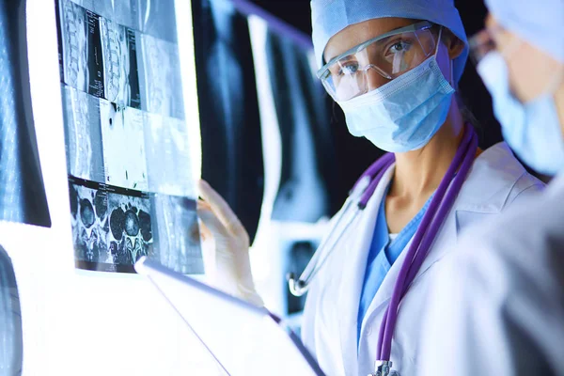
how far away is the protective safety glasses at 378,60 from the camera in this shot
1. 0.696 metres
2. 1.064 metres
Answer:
2. 1.064 metres
